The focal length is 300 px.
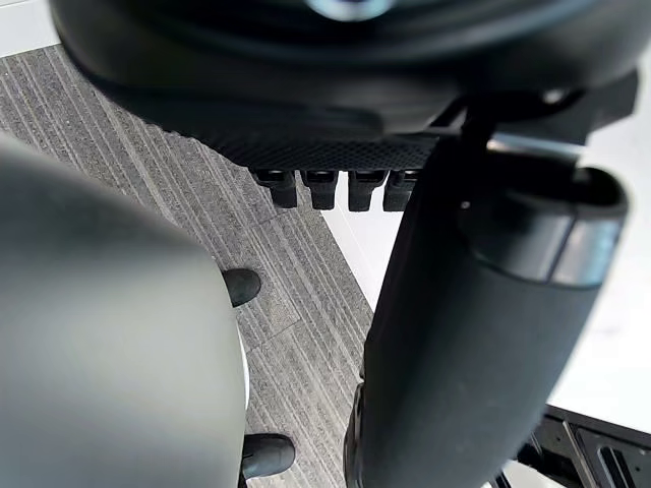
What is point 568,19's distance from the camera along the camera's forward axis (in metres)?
0.04

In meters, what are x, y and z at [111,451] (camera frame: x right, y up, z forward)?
(-0.062, -0.052, 0.081)

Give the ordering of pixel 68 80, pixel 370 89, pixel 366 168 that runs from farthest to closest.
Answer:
pixel 68 80, pixel 366 168, pixel 370 89

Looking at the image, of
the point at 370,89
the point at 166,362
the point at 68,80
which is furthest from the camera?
the point at 68,80

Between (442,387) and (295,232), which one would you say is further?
(295,232)

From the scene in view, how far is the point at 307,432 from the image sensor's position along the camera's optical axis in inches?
24.07

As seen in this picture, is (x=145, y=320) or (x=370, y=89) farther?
(x=145, y=320)

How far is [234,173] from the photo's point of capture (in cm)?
61.1

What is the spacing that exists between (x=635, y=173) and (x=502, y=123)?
24.5 cm

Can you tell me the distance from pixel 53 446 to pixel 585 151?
31.9cm

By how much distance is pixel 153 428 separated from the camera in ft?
0.31

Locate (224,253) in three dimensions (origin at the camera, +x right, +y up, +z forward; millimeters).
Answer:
(-229, 11, 589)

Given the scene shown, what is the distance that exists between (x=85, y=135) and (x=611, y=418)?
0.85 metres

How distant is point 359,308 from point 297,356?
0.17m

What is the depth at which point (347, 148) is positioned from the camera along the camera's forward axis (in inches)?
2.83

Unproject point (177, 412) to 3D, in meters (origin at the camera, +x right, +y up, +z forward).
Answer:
(-0.056, -0.052, 0.103)

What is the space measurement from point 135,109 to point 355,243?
1.839 ft

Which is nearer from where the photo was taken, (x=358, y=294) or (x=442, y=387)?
(x=442, y=387)

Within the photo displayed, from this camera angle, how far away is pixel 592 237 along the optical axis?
0.04m

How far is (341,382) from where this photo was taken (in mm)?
644

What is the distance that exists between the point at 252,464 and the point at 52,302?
1.893 feet

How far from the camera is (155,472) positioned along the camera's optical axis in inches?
3.57

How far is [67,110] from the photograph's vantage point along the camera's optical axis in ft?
1.72
